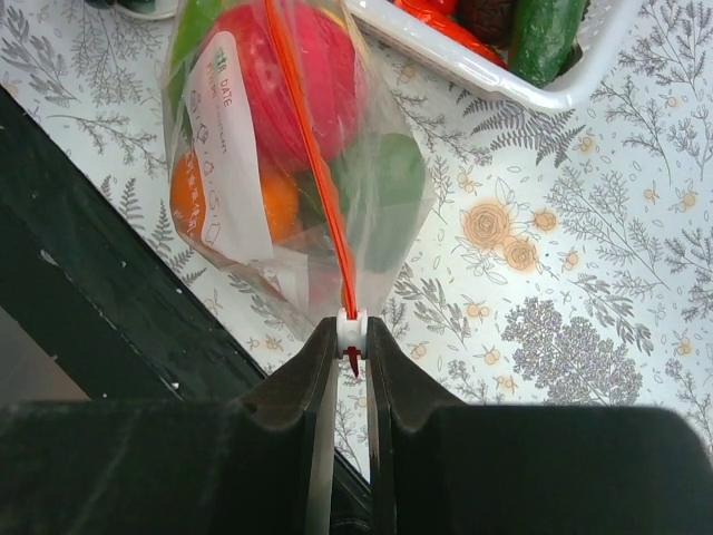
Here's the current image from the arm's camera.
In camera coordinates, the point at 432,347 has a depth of 396 mm.
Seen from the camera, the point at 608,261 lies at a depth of 409 mm.
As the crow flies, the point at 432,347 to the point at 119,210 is 295 mm.
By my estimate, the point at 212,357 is 377 mm from the camera.
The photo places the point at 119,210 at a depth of 365 mm.
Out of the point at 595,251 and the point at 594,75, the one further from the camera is the point at 595,251.
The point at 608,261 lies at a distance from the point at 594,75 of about 187 mm.
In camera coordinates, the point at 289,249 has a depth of 169 mm.
